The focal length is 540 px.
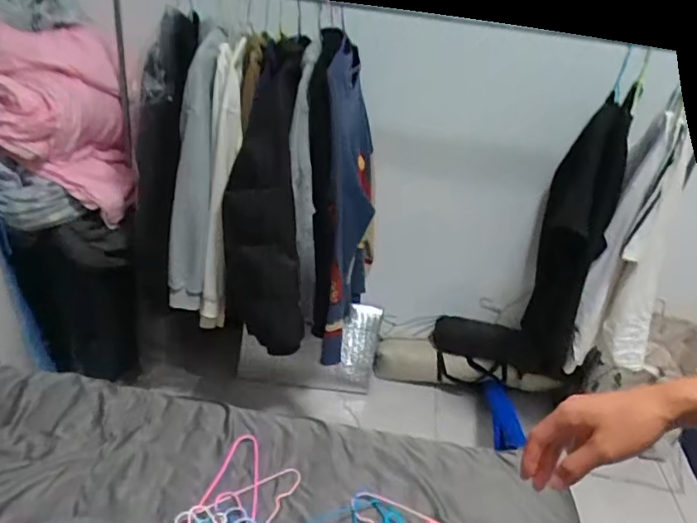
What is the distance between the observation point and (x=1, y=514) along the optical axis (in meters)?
1.032

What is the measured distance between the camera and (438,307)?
224.5 centimetres

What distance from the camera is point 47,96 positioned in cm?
152.9

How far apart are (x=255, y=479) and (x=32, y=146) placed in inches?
42.72

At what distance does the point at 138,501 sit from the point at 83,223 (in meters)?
0.896

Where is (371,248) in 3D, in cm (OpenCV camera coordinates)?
(7.7, -4.3, 183.6)

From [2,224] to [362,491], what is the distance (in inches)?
48.61

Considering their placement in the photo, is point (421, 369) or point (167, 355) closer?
point (167, 355)

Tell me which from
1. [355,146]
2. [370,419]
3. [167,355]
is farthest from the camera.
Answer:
[370,419]

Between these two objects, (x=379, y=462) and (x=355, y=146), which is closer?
(x=379, y=462)

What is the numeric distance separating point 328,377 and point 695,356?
1.241m

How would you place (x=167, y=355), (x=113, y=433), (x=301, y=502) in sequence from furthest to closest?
(x=167, y=355), (x=113, y=433), (x=301, y=502)

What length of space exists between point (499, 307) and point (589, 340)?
0.730 m

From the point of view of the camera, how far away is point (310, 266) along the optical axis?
1487mm

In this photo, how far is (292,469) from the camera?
1.166 meters

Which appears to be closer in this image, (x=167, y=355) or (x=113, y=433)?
(x=113, y=433)

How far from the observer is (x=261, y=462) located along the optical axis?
3.837ft

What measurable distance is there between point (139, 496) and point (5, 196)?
0.957 m

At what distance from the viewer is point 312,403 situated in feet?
6.496

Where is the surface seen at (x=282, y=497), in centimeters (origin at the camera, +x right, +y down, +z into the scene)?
(-13.6, 48.9, 112.2)

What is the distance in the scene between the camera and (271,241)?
1385 mm

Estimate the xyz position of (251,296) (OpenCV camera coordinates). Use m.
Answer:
(-0.290, 0.105, 1.615)

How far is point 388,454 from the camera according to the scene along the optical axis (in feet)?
3.938
